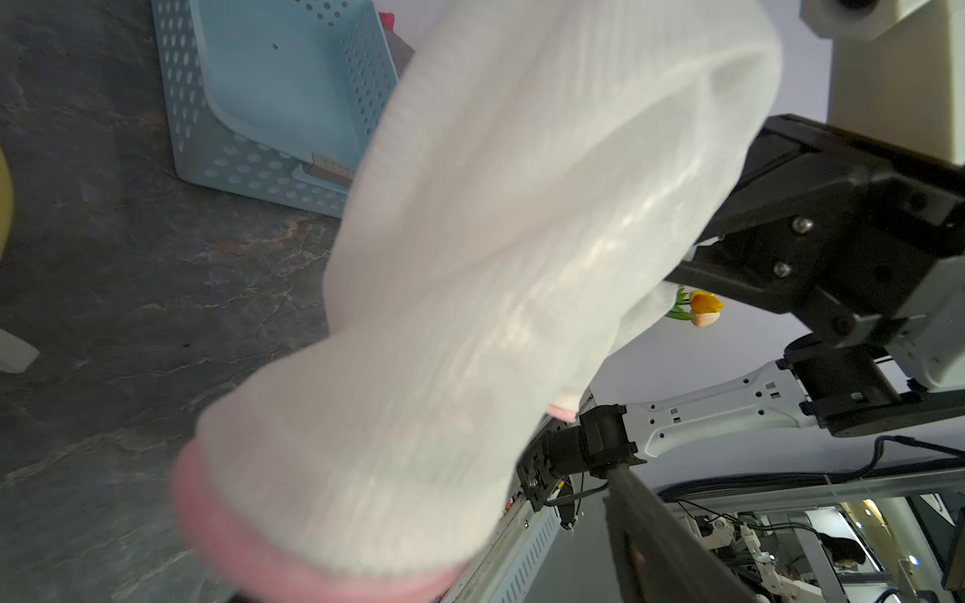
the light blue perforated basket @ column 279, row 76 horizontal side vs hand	left
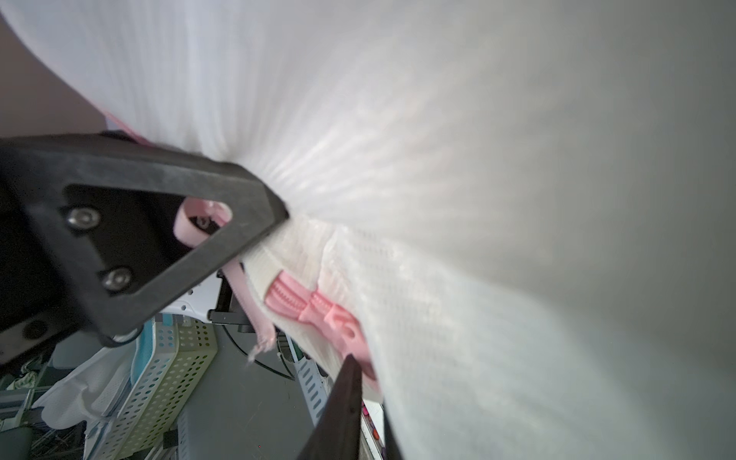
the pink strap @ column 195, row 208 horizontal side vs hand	left
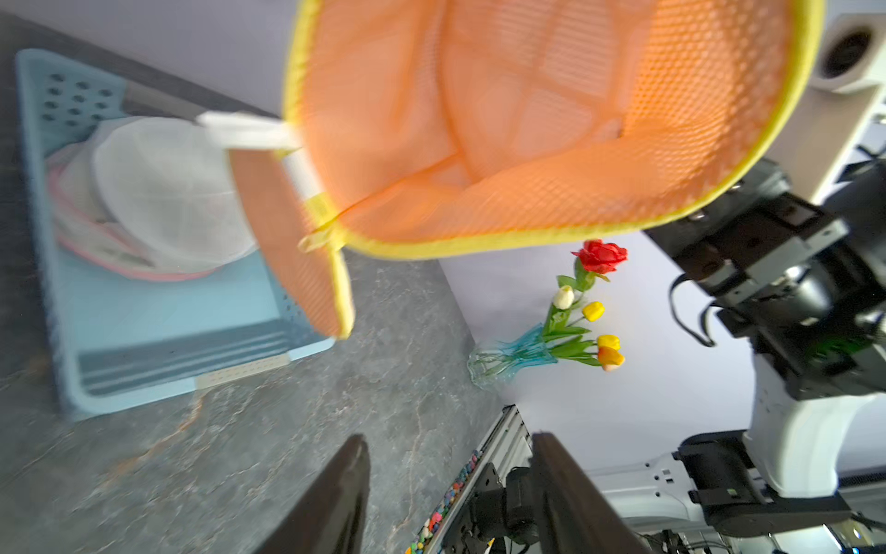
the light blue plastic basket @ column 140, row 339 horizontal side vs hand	left
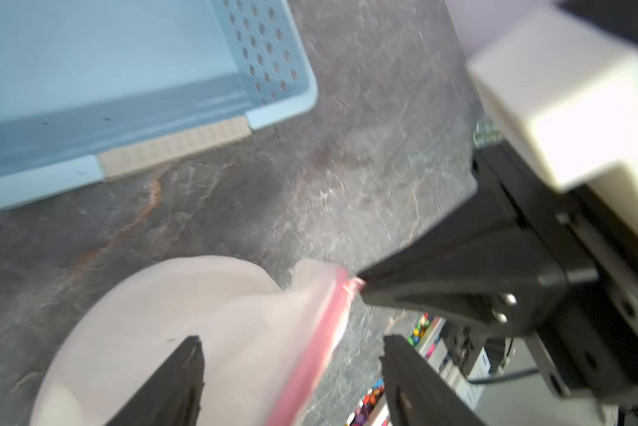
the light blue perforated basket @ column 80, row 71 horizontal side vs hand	left
